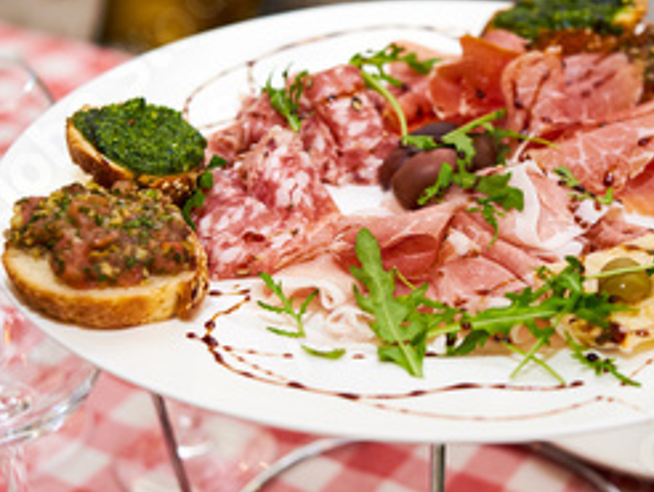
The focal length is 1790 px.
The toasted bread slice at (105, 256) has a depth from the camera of 24.6 inches.
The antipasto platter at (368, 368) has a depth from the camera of 23.9 inches.
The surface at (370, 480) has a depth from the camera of 32.0 inches.
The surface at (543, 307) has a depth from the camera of 24.6 inches.
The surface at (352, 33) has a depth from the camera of 32.4 inches.
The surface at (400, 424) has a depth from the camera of 22.6 inches.
